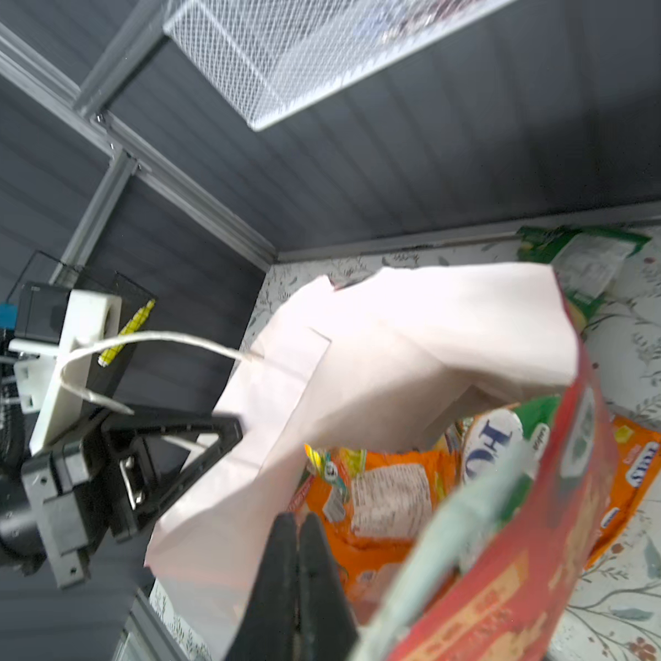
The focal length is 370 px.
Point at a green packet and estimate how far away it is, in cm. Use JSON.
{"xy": [588, 253], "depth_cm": 40.2}
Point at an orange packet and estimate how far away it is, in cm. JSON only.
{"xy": [646, 446], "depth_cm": 34.1}
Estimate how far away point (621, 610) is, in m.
0.325
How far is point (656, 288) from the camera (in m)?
0.395
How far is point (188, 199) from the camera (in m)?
0.748
